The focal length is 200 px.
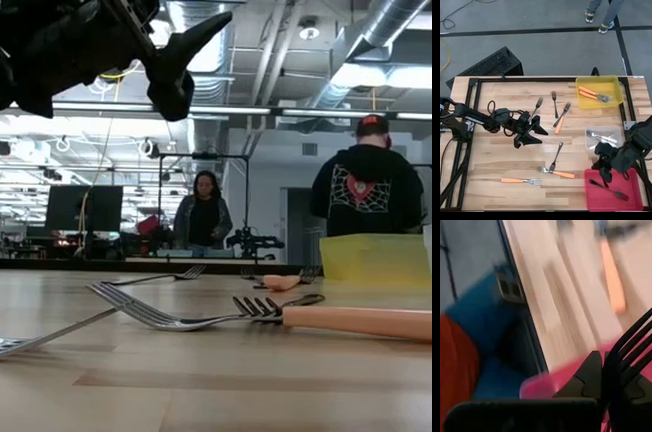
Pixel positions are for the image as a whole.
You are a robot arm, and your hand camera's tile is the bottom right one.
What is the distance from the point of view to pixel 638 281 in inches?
9.71

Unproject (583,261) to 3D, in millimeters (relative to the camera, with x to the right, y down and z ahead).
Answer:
(61, -105, 313)

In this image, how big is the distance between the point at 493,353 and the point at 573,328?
499mm

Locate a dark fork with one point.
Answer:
(640,347)

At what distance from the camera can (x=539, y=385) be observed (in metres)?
0.275

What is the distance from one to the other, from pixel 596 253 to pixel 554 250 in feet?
0.299

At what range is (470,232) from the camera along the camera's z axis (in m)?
1.849

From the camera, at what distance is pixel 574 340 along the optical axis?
0.307m

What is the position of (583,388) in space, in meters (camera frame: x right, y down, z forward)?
(0.012, 0.021, 0.063)

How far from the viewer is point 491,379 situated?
0.657m

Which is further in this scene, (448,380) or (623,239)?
(448,380)

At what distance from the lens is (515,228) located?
17.72 inches

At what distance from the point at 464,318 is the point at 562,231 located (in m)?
0.501

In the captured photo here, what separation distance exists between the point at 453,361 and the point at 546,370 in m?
0.413

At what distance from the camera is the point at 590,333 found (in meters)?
0.288

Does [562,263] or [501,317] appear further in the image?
[501,317]

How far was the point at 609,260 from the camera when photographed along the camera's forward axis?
0.897 feet

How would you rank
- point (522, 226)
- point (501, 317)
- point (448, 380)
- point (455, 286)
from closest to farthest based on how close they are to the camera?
point (522, 226) → point (448, 380) → point (501, 317) → point (455, 286)
